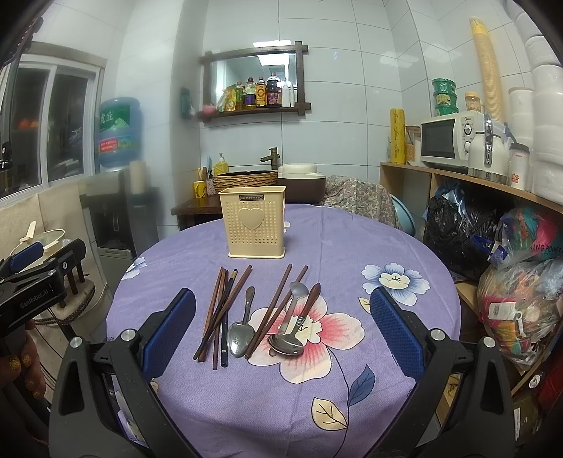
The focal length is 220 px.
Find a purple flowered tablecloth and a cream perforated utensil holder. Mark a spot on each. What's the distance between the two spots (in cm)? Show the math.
Purple flowered tablecloth: at (352, 246), depth ~ 53.2 cm
Cream perforated utensil holder: at (252, 225), depth ~ 47.0 cm
Gap across the image ~ 24.9 cm
Depth gap = 53.2 - 47.0 = 6.2 cm
Total distance = sqrt(gap across the image**2 + depth gap**2) = sqrt(24.9**2 + 6.2**2) = 25.7 cm
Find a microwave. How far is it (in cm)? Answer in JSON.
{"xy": [450, 140], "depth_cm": 69.0}
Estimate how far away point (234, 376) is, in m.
0.204
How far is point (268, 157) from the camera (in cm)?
130.2
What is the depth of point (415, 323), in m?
0.071
